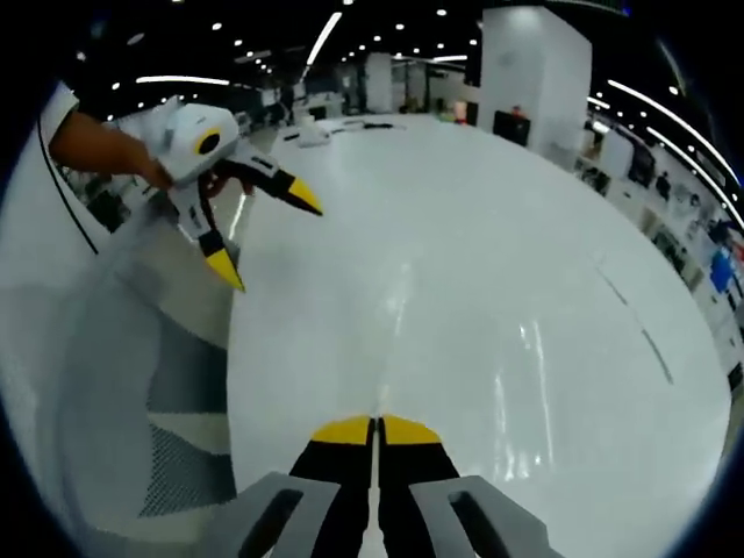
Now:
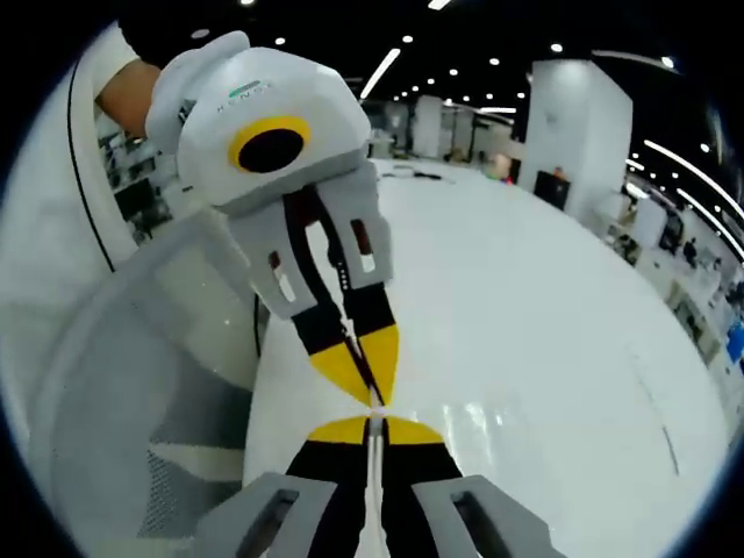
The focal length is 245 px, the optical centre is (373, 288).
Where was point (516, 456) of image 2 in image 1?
[488, 452]
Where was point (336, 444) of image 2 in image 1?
on the gripper
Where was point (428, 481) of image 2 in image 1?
on the gripper
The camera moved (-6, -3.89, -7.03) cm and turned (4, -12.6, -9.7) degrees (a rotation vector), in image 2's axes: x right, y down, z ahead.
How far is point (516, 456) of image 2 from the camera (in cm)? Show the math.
In image 1: (488, 452)
Lens distortion: too large to triangulate
Depth: about 15.5 cm
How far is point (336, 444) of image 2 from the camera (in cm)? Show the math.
In image 1: it moves with the camera, so can't triangulate
Depth: about 7.6 cm
